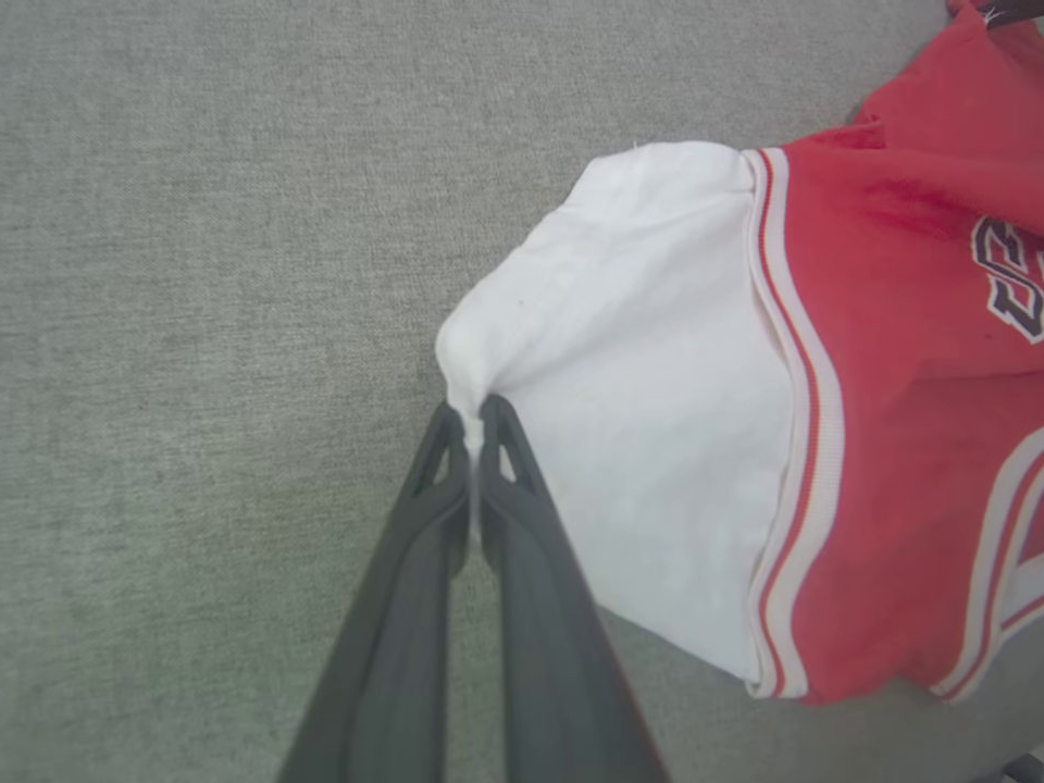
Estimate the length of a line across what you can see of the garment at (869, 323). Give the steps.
True size ≈ 18.2 cm
Edge pixels: (788, 144), (1012, 634)
Apparent size = √((1012 - 788)² + (634 - 144)²) = 539 px
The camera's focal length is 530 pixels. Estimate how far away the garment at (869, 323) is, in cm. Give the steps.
Depth = focal length · true size / apparent size = 530 · 18.2 / 539 = 17.9 cm
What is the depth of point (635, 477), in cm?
14.5
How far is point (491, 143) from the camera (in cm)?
16.8
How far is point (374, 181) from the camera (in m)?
0.156
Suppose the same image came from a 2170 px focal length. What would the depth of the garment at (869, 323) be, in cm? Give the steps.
Depth = focal length · true size / apparent size = 2170 · 18.2 / 539 = 73.3 cm
